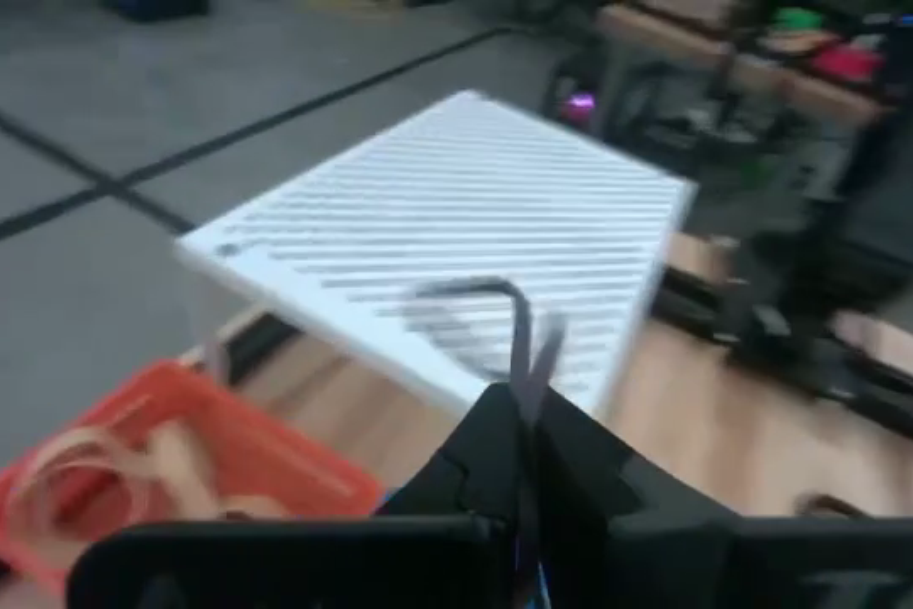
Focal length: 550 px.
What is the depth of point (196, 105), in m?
2.429
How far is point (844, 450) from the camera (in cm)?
46.3
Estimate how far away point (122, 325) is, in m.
1.465
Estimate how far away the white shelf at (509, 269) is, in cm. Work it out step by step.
Real size: about 22.3 cm
Edges: (295, 178), (640, 326)
Size in pixels = sqrt((640 - 295)^2 + (326 - 178)^2) = 375 px
Distance = focal length * real size / size in pixels = 550 * 22.3 / 375 = 32.7 cm
